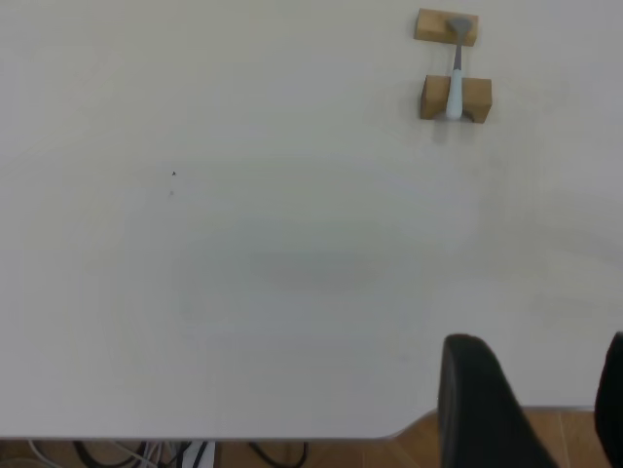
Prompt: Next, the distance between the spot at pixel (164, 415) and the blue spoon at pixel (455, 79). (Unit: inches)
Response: 14.9in

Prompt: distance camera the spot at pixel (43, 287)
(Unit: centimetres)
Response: 50.2cm

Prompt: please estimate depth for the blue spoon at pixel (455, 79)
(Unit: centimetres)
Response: 54.1cm

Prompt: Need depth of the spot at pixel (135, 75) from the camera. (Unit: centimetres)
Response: 59.2cm

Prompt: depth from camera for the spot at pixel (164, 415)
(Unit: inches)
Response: 18.0in

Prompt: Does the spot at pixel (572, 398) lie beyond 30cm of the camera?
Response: yes

